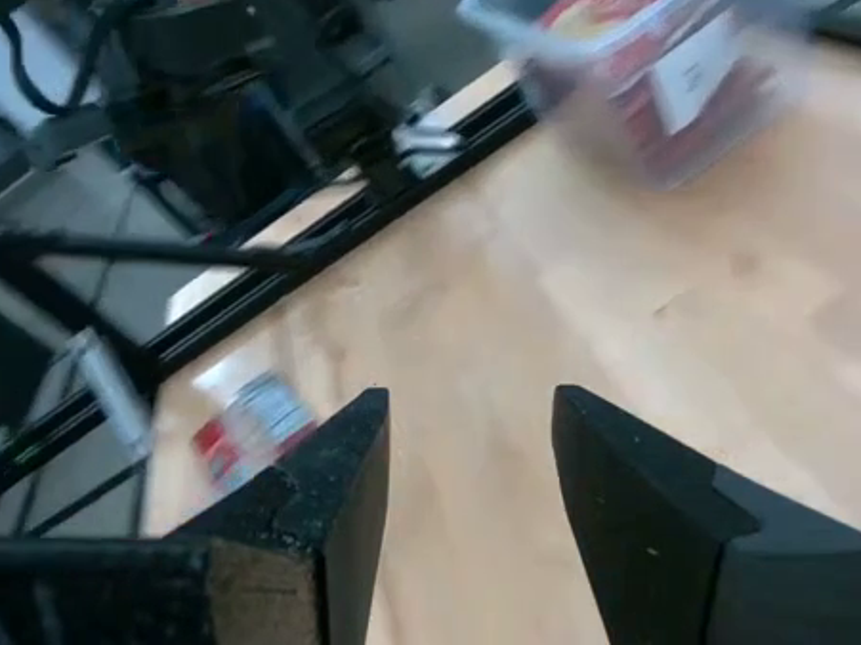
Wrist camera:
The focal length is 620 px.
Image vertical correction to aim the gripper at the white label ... up
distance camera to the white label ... 418 mm
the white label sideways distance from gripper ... 183 mm right
